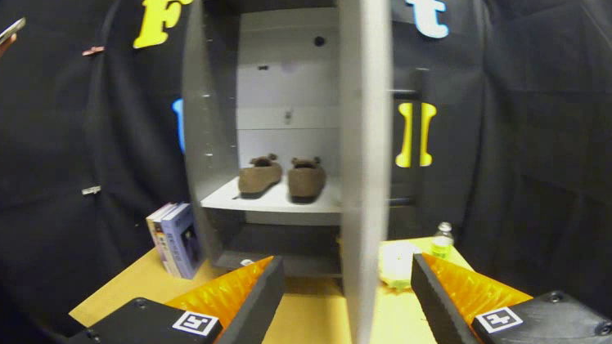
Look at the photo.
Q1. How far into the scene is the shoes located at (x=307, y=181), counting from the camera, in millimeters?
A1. 605 millimeters

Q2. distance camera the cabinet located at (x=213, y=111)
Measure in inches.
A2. 25.8 inches

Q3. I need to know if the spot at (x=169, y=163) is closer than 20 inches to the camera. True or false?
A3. False

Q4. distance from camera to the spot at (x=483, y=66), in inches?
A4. 35.5 inches

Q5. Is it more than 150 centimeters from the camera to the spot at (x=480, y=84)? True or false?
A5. False

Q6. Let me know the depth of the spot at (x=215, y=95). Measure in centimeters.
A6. 66.1 centimeters

